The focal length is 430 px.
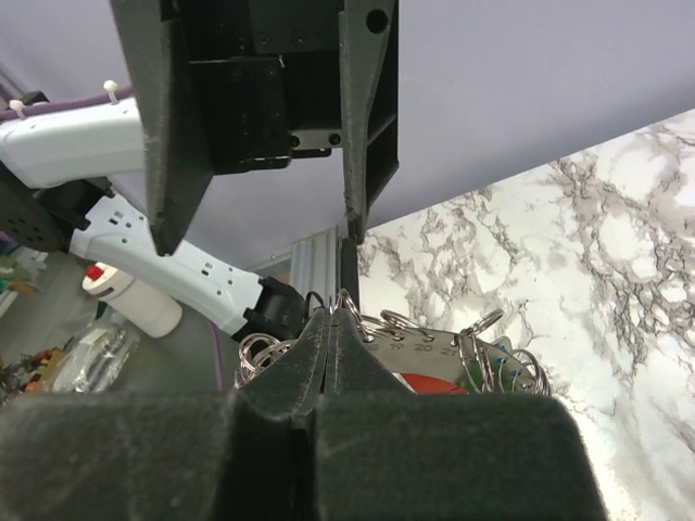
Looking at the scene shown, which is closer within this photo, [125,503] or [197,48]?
[125,503]

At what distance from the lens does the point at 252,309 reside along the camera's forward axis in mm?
483

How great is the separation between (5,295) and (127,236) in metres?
1.970

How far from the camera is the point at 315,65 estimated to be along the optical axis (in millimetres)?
188

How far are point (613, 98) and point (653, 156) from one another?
0.394ft

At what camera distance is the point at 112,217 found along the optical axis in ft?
1.418

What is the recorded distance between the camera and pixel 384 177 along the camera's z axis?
0.190 metres

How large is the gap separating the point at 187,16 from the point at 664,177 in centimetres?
61.1

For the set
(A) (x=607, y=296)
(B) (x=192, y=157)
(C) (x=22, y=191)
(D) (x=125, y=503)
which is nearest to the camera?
(D) (x=125, y=503)

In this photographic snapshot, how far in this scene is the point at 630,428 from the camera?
0.381 metres

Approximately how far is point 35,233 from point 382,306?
41.7 centimetres

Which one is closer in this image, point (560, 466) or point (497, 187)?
point (560, 466)

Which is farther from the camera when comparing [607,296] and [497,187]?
[497,187]

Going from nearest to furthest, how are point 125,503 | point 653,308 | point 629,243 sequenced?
point 125,503 < point 653,308 < point 629,243

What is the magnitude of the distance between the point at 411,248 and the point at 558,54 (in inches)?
13.59

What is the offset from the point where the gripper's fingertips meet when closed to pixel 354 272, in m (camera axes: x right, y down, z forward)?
(0.013, -0.003, 0.543)

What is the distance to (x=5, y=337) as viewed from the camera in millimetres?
2136

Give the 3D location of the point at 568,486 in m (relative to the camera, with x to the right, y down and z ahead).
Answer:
(0.015, 0.015, 0.029)

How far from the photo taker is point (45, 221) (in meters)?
0.391

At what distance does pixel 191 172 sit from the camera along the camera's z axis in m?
0.168

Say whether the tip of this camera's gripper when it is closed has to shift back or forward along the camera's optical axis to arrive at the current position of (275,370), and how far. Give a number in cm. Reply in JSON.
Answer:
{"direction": "back", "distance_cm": 5.7}

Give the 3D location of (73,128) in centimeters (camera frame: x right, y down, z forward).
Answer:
(-21.4, -10.4, 32.5)

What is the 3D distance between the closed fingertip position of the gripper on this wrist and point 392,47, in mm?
113

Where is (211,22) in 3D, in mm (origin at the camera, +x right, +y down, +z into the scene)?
(-58, -101, 177)

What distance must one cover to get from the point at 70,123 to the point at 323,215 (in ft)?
1.604

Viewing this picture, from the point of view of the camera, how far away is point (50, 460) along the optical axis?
3.1 cm

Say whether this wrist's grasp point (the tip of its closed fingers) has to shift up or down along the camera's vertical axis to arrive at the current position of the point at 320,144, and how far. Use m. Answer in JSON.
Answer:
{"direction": "up", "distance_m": 0.077}
